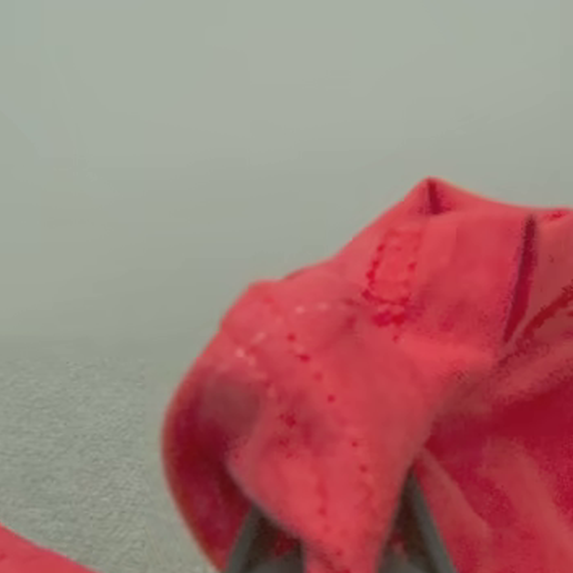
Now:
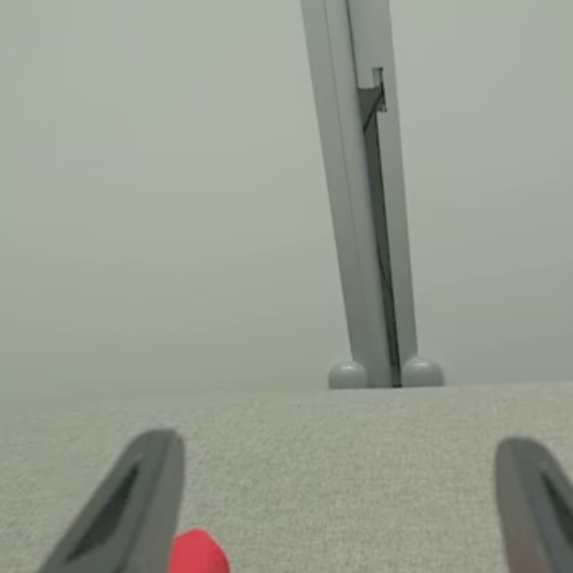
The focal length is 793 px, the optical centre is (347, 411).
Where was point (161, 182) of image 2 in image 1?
[377, 69]
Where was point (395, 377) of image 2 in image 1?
out of view
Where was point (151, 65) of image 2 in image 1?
out of view
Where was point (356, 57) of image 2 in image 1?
out of view
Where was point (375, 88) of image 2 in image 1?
out of view
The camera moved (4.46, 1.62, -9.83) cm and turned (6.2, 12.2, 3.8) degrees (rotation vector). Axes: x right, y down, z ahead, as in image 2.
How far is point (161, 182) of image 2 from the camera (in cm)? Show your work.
In image 1: (377, 69)
Lens distortion: small
Without the rotation = (377, 69) rotated by (-6.2, -12.2, -3.8) degrees = (189, 166)
Parallax in x = 189 - 161 = 28 px
Pixels from centre = 189 - 347 = -158 px
Depth = (focal length * move right - pixels from centre * move ahead) / parallax = (793 * 4.46 - (-158) * (-9.83)) / 28 = (3536.78 - 1553.14) / 28 = 1983.64 / 28 = 70.8 cm
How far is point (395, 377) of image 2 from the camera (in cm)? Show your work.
In image 1: out of view, so can't triangulate
Estimated depth: about 77.6 cm
